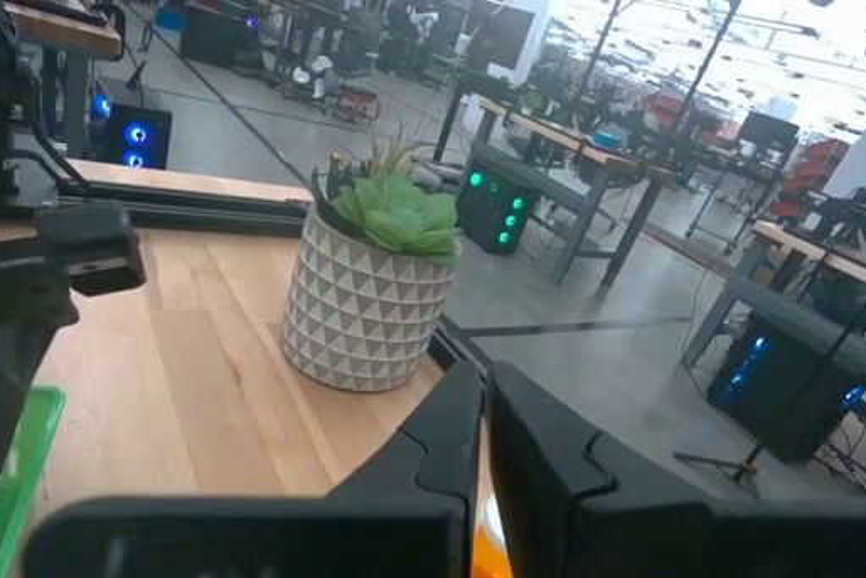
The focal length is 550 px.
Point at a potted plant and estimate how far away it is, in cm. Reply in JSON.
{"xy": [378, 250], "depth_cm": 39.9}
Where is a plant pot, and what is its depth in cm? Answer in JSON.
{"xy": [368, 295], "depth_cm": 41.1}
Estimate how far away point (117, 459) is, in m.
0.32
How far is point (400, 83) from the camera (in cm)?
434.9
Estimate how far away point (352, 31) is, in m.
4.41
